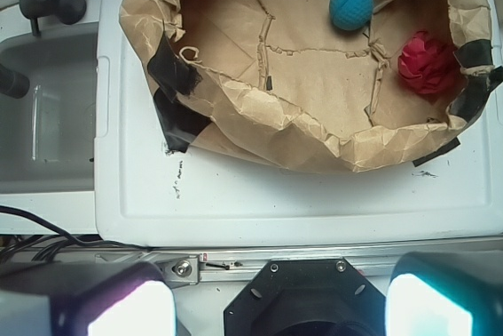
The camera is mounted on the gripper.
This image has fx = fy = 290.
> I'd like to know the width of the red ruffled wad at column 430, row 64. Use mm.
About 55 mm across.
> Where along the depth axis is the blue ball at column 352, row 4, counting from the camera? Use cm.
Roughly 26 cm.
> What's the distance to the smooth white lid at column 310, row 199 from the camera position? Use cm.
The smooth white lid at column 310, row 199 sits about 28 cm away.
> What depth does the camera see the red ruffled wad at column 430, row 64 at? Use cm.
About 25 cm from the camera.
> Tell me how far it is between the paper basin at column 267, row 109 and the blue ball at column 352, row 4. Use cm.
Around 16 cm.
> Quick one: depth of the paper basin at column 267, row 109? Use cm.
Estimated at 18 cm.
